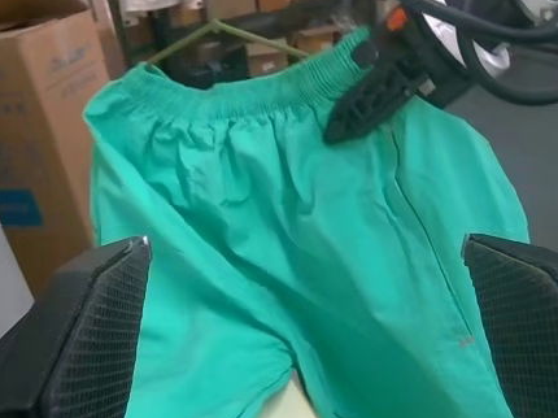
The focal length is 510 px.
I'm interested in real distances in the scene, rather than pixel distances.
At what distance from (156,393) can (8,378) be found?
11.35 inches

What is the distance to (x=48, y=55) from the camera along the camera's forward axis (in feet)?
3.30

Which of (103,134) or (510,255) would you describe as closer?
(510,255)

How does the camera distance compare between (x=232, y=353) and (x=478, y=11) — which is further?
(x=232, y=353)

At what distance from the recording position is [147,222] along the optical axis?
37.2cm

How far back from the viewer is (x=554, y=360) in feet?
0.25

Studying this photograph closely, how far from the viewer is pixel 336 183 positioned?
0.35 meters

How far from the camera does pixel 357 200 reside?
34.4 cm

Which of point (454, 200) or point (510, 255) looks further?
point (454, 200)

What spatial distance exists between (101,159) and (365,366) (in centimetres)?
24.1

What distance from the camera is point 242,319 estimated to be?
375 mm

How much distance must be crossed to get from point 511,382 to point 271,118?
0.30 m

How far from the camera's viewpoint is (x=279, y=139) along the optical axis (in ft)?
1.21

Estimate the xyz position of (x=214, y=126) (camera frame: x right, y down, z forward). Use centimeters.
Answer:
(-4.9, -6.3, 38.8)

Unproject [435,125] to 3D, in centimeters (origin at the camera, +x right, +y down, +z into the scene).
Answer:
(9.9, -5.3, 32.5)

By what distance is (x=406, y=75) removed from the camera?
0.31 meters

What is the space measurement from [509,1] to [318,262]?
7.66 inches
